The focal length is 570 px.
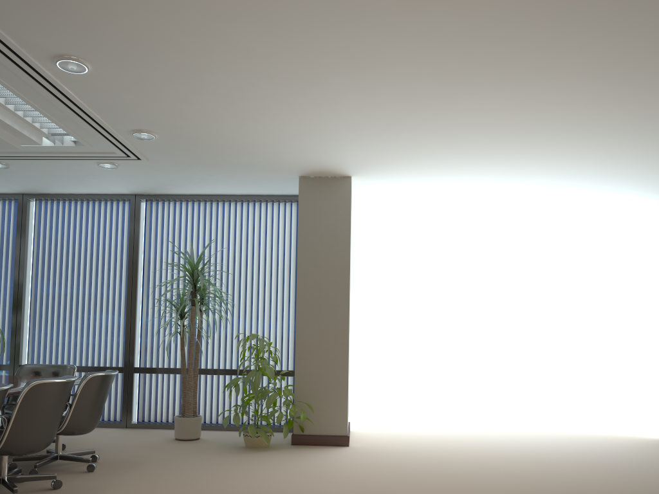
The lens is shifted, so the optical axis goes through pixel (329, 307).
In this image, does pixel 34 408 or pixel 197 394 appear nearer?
pixel 34 408

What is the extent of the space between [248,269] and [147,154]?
6.88ft

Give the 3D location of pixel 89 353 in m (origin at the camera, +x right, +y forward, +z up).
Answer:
(-3.16, 7.47, -0.61)

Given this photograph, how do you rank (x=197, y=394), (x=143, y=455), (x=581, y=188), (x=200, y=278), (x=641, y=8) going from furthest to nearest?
(x=197, y=394), (x=581, y=188), (x=200, y=278), (x=143, y=455), (x=641, y=8)

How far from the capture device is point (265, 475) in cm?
488

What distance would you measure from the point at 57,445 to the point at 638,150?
19.7 feet

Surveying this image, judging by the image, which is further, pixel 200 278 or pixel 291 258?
pixel 291 258

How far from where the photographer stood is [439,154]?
5.67 meters

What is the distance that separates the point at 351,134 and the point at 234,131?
3.47 ft

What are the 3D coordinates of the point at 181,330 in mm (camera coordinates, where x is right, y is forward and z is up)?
(-1654, 6329, -256)

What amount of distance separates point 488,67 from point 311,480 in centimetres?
342

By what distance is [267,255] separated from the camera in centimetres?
744

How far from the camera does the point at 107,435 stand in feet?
22.0

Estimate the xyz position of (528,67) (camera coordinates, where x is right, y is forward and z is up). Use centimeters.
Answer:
(135, 386, 163)

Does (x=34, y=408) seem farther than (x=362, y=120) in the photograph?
No

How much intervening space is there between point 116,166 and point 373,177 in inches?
112

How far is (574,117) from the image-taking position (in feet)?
15.4

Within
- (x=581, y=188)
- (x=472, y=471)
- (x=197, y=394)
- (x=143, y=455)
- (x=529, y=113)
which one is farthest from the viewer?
(x=197, y=394)

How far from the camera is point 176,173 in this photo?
256 inches

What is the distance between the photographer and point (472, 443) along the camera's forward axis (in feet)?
21.7

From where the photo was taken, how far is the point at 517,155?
18.5 feet

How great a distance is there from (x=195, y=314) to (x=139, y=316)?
4.51ft

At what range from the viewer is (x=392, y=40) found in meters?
3.55
